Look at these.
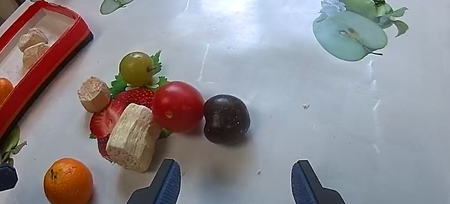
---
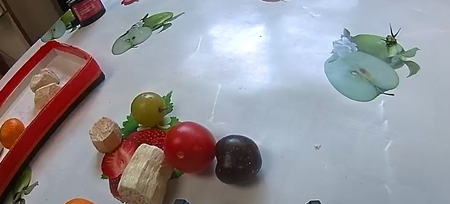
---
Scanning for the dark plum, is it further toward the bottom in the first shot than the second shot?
No.
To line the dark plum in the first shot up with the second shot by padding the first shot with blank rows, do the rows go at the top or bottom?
Top.
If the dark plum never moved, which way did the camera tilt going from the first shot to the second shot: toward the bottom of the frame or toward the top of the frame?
Toward the top of the frame.
